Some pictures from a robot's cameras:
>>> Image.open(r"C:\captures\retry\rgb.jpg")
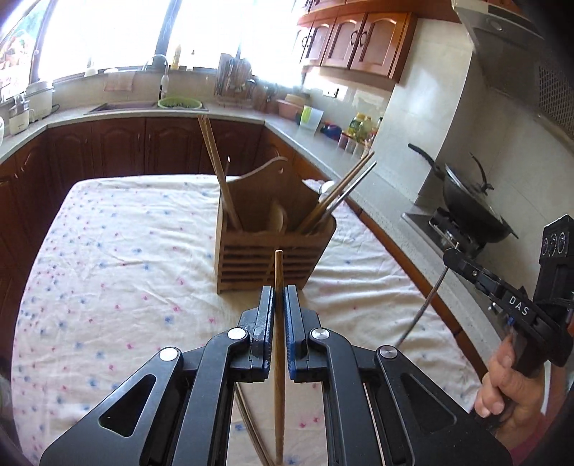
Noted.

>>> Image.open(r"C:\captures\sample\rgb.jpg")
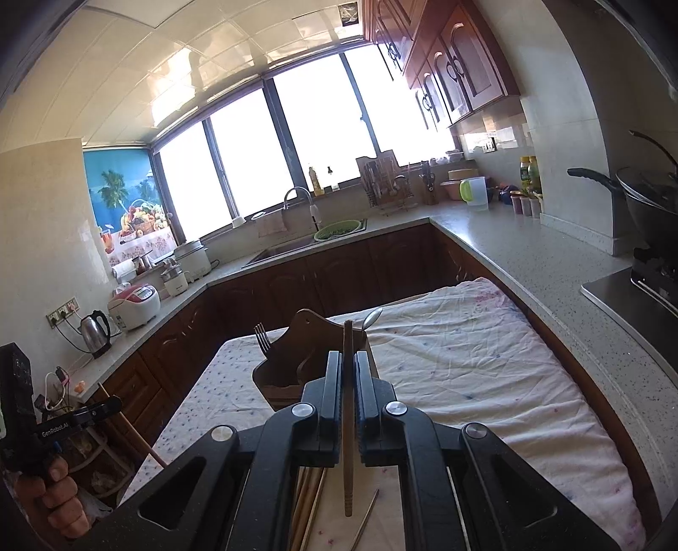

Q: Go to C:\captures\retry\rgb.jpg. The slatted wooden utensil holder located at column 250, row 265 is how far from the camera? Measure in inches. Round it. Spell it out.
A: eleven inches
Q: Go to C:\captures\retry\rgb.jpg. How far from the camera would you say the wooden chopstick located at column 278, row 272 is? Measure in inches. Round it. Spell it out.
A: five inches
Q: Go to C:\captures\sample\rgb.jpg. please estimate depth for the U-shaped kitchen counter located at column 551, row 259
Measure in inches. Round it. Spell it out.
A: nineteen inches
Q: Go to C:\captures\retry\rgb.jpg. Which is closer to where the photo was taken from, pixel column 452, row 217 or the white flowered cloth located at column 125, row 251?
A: the white flowered cloth located at column 125, row 251
